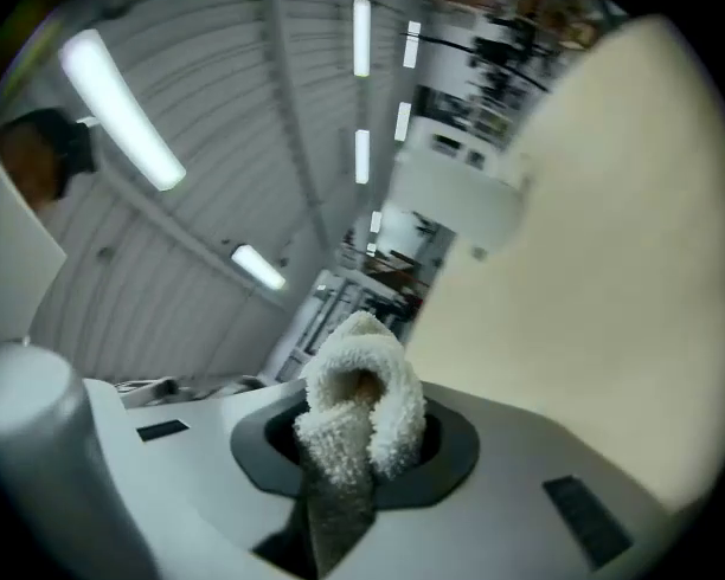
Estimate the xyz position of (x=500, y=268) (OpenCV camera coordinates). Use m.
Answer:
(0.258, -0.040, 0.289)

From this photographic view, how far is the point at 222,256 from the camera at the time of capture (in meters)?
1.943

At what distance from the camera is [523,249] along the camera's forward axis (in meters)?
0.235

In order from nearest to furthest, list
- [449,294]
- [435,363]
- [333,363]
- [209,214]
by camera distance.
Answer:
[333,363] → [435,363] → [449,294] → [209,214]

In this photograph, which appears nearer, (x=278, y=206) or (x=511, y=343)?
(x=511, y=343)

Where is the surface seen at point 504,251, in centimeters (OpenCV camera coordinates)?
(27.6, -7.4, 29.6)

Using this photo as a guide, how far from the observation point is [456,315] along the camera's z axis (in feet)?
1.324

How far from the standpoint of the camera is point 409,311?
3.120 metres

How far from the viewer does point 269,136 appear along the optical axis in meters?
1.681

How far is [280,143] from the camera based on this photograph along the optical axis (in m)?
1.875

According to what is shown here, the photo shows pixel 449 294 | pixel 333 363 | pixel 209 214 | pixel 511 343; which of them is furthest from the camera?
pixel 209 214

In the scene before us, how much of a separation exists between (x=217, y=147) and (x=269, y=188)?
0.927 m

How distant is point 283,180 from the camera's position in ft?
7.466

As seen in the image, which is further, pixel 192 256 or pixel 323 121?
pixel 323 121

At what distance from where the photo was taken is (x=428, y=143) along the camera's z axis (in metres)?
0.282

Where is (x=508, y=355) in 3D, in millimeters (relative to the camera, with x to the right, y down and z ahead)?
(187, 84, 187)

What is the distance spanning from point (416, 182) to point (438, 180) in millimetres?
43

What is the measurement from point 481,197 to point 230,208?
247.5 cm

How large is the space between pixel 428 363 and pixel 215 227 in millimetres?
2444

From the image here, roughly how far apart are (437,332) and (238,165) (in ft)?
8.190

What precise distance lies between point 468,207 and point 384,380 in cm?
35.4

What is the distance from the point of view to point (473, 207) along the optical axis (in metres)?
0.289

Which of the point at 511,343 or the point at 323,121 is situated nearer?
the point at 511,343
